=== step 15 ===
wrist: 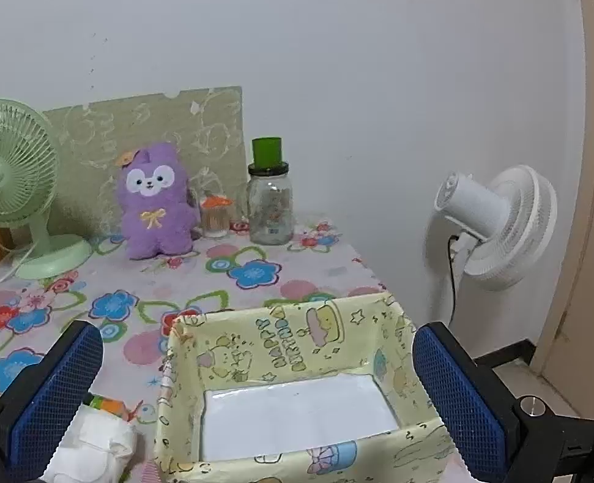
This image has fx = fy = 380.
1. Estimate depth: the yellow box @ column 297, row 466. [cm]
18.1 cm
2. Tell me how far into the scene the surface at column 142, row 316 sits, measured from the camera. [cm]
46.9 cm
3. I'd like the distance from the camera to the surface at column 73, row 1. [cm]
53.4 cm
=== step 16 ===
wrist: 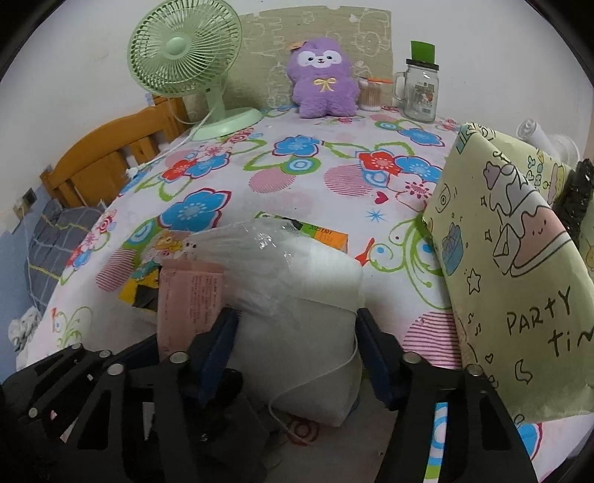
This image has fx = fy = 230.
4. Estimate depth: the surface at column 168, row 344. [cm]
10.3 cm
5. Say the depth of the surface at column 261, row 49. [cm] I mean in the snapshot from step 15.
67.3 cm
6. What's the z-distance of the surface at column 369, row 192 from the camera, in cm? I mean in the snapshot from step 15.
84.4 cm
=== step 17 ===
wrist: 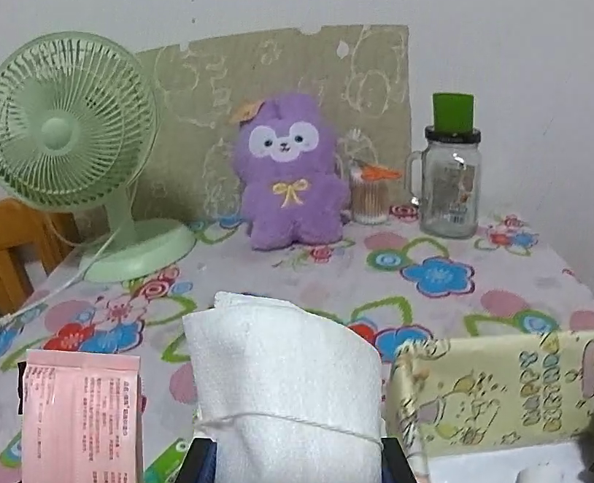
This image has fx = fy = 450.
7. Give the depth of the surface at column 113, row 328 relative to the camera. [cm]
44.5 cm
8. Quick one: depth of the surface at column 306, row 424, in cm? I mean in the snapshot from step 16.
9.6 cm
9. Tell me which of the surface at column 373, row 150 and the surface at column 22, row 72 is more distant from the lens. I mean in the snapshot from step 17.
the surface at column 373, row 150
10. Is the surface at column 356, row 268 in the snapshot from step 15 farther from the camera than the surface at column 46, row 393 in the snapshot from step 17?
yes
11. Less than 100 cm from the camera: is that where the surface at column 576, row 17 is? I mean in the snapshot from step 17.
yes
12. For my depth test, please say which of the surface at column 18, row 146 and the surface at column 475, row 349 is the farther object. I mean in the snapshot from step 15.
the surface at column 475, row 349
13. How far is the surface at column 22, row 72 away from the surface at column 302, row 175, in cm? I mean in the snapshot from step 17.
35.9 cm
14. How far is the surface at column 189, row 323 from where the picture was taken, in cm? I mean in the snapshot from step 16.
10.7 cm
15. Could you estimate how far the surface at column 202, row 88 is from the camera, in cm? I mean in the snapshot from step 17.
63.6 cm
